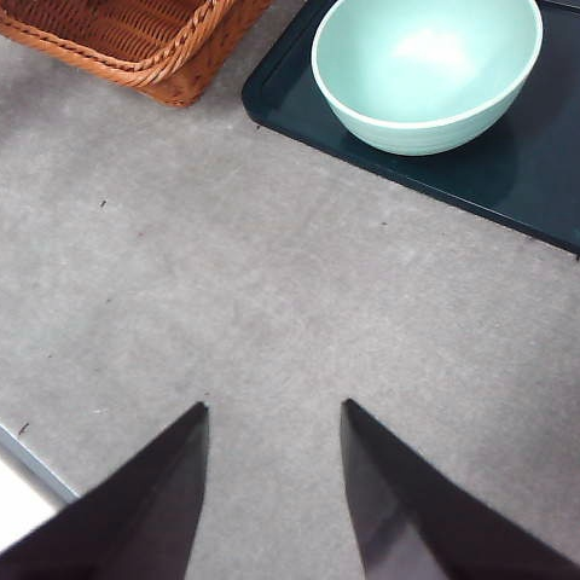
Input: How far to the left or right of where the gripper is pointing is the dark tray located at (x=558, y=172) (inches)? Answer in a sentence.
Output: The side offset from the fingertips to the dark tray located at (x=558, y=172) works out to 6.3 inches to the right.
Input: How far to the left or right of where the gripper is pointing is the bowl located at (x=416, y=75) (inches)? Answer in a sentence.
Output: The side offset from the fingertips to the bowl located at (x=416, y=75) works out to 3.6 inches to the right.
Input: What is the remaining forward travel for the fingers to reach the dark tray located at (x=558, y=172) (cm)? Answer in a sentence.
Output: Depth-wise, along the approach, the dark tray located at (x=558, y=172) lies in front of the fingers by 20.3 centimeters.
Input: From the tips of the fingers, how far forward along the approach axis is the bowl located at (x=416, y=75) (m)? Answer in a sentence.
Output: Projected onto the approach axis, the distance from the fingertips to the bowl located at (x=416, y=75) comes to 0.272 meters.
